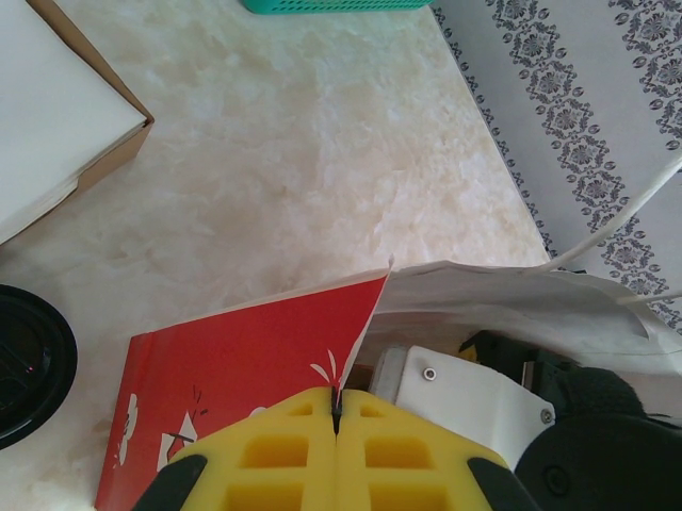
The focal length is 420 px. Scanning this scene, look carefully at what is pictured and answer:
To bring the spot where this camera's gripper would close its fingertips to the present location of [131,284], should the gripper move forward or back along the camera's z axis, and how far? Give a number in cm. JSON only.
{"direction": "forward", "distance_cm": 20.9}

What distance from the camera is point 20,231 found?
9.60 inches

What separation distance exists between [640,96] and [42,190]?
2.236 ft

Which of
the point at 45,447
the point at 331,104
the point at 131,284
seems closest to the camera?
the point at 45,447

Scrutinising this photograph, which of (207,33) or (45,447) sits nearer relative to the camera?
(45,447)

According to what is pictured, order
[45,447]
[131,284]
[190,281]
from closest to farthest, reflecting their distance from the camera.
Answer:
[45,447] < [131,284] < [190,281]

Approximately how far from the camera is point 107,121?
0.266 meters

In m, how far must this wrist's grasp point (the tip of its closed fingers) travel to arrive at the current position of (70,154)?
0.247

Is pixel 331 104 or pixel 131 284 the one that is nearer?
pixel 131 284

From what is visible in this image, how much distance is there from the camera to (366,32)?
50.5 centimetres

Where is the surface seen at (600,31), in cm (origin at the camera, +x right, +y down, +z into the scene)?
(35.3, -30.2, 54.9)

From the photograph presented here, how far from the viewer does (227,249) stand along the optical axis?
0.350 metres

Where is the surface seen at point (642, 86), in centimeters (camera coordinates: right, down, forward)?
(40.7, -22.8, 54.8)

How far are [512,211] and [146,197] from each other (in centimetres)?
50.7

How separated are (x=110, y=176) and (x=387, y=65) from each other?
14.14 inches

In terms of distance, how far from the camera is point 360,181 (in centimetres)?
45.3

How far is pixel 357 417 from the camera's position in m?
0.078

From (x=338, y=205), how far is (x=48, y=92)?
0.255m

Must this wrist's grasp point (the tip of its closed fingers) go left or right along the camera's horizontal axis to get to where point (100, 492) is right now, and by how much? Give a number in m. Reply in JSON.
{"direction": "left", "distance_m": 0.146}

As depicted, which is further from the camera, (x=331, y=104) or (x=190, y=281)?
(x=331, y=104)

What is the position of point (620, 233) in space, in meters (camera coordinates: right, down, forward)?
(0.450, -0.040, 0.650)

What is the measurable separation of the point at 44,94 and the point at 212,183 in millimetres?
131

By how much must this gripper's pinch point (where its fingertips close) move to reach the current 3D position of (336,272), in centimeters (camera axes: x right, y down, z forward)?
(0.1, -2.2, 31.7)

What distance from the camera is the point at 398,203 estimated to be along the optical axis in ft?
1.574

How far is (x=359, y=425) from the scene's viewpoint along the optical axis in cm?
7.4

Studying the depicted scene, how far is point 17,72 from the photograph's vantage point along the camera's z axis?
0.249 meters

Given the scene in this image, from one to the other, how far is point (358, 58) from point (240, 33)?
0.150 metres
